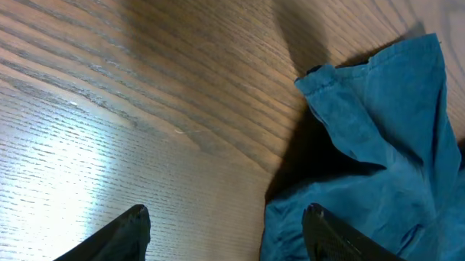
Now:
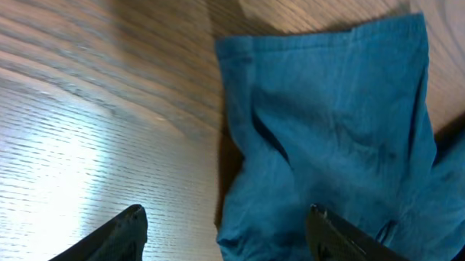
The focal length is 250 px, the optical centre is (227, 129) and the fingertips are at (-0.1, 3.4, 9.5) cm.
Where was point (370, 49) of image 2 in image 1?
[387, 71]
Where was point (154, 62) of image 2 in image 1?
[176, 78]
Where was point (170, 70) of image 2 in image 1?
[190, 86]
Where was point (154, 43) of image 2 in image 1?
[178, 60]
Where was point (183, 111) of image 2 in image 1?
[201, 125]
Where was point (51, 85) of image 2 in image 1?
[79, 96]
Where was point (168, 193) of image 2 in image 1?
[180, 203]
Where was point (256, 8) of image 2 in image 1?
[273, 30]
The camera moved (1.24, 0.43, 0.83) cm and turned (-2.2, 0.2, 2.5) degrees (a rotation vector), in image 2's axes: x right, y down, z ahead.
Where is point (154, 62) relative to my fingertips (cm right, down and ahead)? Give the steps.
In image 1: (176, 78)
Lens distortion: small
Corrected for the turn = (176, 78) rotated by (2.2, -0.2, -2.5) degrees = (172, 70)
Parallax in x = 172 − 154 = 18 px
Pixels from centre = 172 − 227 = -55 px
Depth = (focal length × move right − pixels from centre × move ahead) ÷ parallax = (250 × 1.24 − (-55) × 0.83) ÷ 18 = (310 − (-45.65)) ÷ 18 = 355.65 ÷ 18 = 19.8 cm
Right of the camera = (x − centre x) × depth ÷ focal length = (154 − 227) × 19.8 ÷ 250 = -5.8 cm
Down from the camera = (y − centre y) × depth ÷ focal length = (62 − 129) × 19.8 ÷ 250 = -5.3 cm
From the fingertips = (right, down, depth) − fingertips = (-5.8, -5.3, 19.8) − (-0.1, 3.4, 9.5) = (-5.7, -8.7, 10.3) cm
Between the fingers? no
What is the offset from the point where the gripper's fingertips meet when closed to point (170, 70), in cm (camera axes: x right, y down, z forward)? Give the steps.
In image 1: (190, 86)
Lens distortion: small
Corrected for the turn = (190, 86) rotated by (2.2, -0.2, -2.5) degrees = (187, 78)
Parallax in x = 187 − 170 = 17 px
Pixels from centre = 187 − 227 = -40 px
Depth = (focal length × move right − pixels from centre × move ahead) ÷ parallax = (250 × 1.24 − (-40) × 0.83) ÷ 17 = (310 − (-33.2)) ÷ 17 = 343.2 ÷ 17 = 20.2 cm
Right of the camera = (x − centre x) × depth ÷ focal length = (170 − 227) × 20.2 ÷ 250 = -4.6 cm
Down from the camera = (y − centre y) × depth ÷ focal length = (70 − 129) × 20.2 ÷ 250 = -4.8 cm
From the fingertips = (right, down, depth) − fingertips = (-4.6, -4.8, 20.2) − (-0.1, 3.4, 9.5) = (-4.5, -8.2, 10.7) cm
Between the fingers? no
